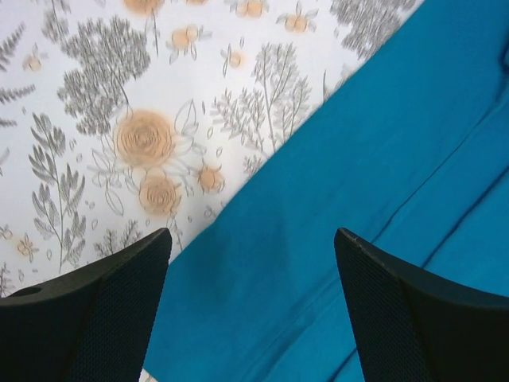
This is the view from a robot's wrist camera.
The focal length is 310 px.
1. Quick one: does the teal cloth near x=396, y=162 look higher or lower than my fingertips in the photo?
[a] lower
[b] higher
[b] higher
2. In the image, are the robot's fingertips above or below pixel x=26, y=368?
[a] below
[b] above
[b] above
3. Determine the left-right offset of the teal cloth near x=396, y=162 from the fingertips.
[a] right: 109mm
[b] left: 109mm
[a] right: 109mm
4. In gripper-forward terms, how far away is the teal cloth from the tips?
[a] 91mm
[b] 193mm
[a] 91mm
